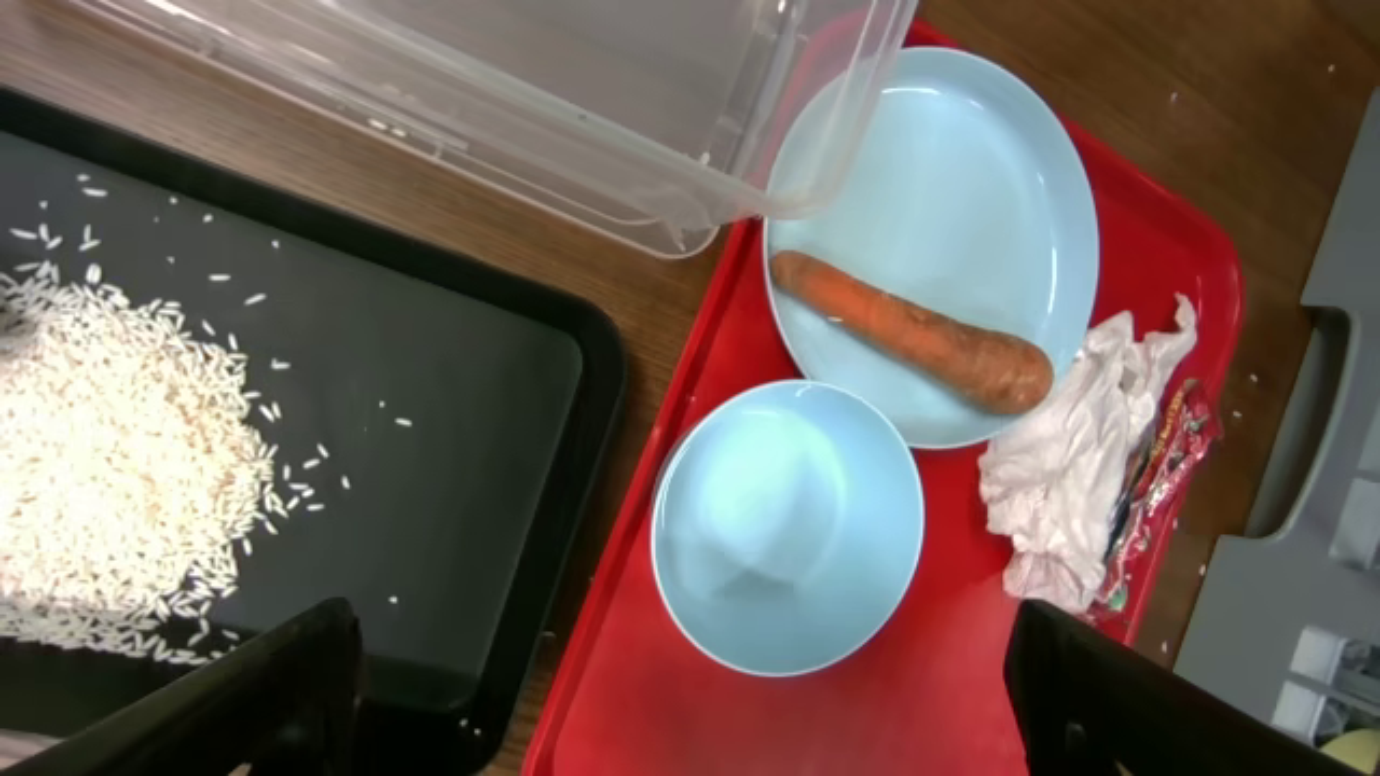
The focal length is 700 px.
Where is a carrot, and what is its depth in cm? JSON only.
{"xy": [984, 363], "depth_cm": 31.5}
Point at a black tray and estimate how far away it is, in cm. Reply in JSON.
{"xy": [404, 326], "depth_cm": 27.4}
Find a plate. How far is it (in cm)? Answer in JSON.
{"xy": [956, 225], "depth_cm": 34.5}
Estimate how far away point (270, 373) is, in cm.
26.0
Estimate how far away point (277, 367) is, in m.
0.261
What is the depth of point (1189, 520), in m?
0.413
